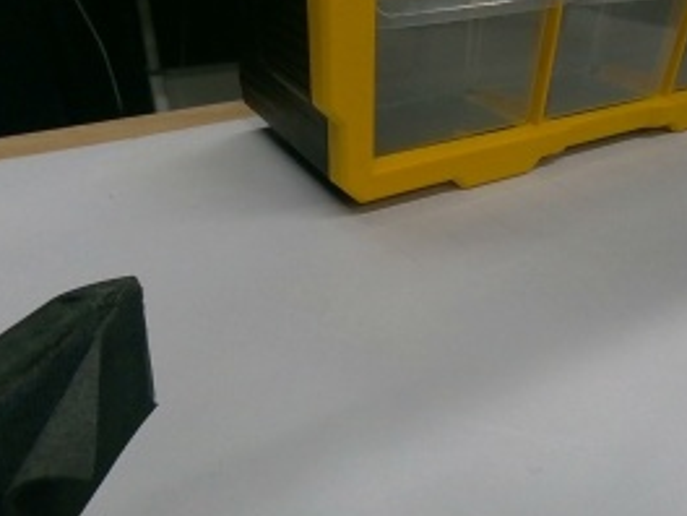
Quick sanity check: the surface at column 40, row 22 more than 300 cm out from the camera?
No
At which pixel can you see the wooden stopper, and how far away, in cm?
This photo doesn't show any wooden stopper.
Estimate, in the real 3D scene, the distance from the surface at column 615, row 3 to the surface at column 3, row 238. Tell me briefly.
Estimated: 35.5 cm.
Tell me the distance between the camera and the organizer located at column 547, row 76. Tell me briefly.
31.9 cm from the camera.
